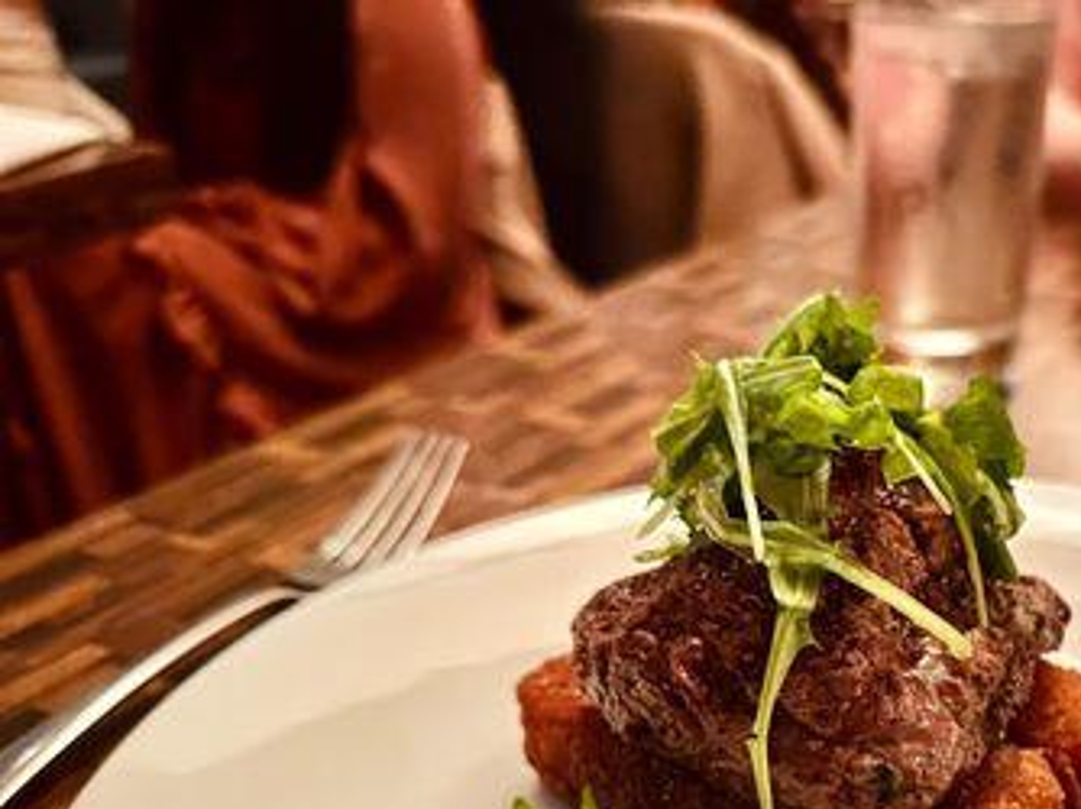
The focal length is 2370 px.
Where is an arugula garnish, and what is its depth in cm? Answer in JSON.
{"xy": [791, 467], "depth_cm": 46.3}
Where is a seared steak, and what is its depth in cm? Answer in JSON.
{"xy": [846, 684], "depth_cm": 45.4}
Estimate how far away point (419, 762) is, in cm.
49.0
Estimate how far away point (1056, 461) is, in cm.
66.0
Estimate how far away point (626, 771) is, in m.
0.477
